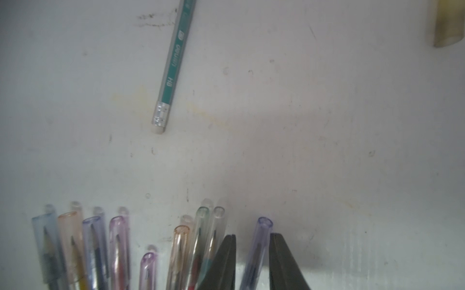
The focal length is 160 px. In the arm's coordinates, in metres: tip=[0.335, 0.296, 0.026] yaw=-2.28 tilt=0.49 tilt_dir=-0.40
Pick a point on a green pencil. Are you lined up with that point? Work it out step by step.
Green pencil: pixel (183, 14)
Going straight down, the gripper lands at: (248, 235)
Error right in the picture ≈ -0.044 m
Error up in the picture ≈ 0.135 m
Picture right, in the arm's axes = (cos(yaw), sin(yaw)) = (cos(-2.28), sin(-2.28)) = (-0.651, -0.759)
Picture up, in the arm's axes = (-sin(yaw), cos(yaw)) = (0.759, -0.651)
Move = error right · picture right + error up · picture up = -0.044 · (-0.651, -0.759) + 0.135 · (0.759, -0.651) = (0.131, -0.054) m
New position = tip + move = (0.335, 0.296) + (0.131, -0.054) = (0.466, 0.242) m
Length of the move = √(0.131² + (-0.054)²) = 0.142 m
Lined up (within 0.02 m)? 0.142 ≥ 0.02, so no
